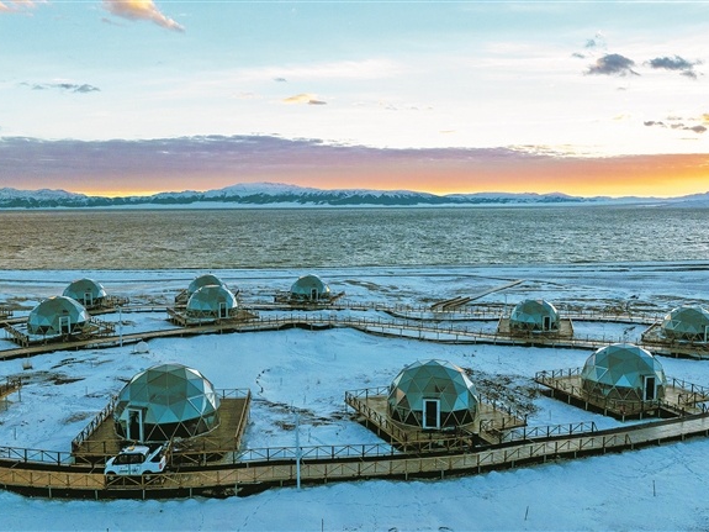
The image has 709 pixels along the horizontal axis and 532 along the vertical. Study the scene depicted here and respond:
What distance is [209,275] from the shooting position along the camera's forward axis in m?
72.5

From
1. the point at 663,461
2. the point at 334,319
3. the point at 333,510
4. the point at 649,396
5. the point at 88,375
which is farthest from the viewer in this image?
the point at 334,319

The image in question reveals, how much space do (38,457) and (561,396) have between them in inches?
1133

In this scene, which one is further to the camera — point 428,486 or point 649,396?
point 649,396

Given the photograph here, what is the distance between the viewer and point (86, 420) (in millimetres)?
32031

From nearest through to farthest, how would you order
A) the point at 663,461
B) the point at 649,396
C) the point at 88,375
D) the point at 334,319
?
the point at 663,461
the point at 649,396
the point at 88,375
the point at 334,319

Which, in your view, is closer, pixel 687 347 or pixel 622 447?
pixel 622 447

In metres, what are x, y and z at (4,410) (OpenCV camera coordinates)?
(-19.98, 8.24, 33.60)

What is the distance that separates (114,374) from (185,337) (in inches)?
421

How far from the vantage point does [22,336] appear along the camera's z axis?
49.7m

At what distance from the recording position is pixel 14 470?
82.1 feet

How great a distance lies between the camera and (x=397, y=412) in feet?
99.6

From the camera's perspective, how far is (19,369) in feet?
138

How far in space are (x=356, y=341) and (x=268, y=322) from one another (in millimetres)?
10106

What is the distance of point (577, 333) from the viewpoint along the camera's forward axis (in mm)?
54334

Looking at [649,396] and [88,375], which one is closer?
[649,396]

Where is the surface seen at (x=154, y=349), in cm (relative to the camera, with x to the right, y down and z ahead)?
(-1610, 677, 4739)

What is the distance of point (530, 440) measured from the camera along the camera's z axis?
2847 centimetres

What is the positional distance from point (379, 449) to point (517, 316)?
28181 mm

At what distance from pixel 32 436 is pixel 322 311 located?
122 feet

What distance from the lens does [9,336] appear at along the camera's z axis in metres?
51.9

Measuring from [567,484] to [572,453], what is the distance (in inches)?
99.7

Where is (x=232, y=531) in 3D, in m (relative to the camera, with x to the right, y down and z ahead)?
(-4.47, 9.73, 21.53)
